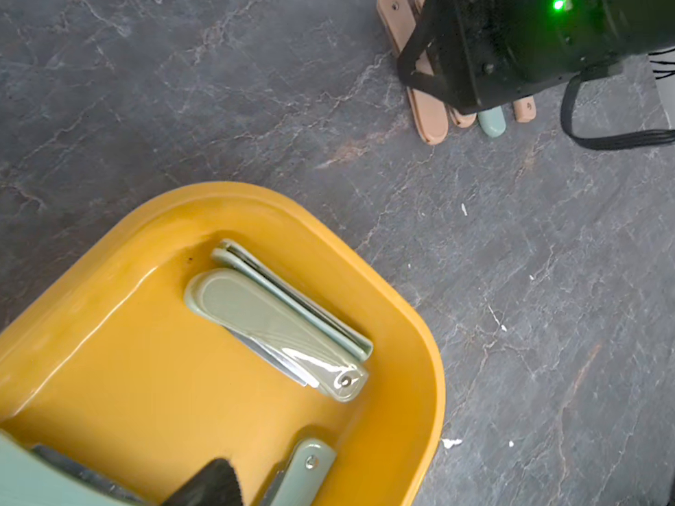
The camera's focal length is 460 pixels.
**quick check: pixel (81, 124) or pixel (473, 158) closer to cam?**
pixel (81, 124)

**Say the depth of pixel (617, 337).**
38 cm

**Range to pixel (190, 360)?**
25 cm

**How much distance separates the camera from pixel (614, 358)?**
38 cm

**I'd like to know the distance between pixel (614, 358) and pixel (617, 337).**
2 cm

**If I'm looking through this camera, how far away is pixel (25, 11)?**
24 cm

**how far away is pixel (383, 420) from the camera in this shot**
26 cm

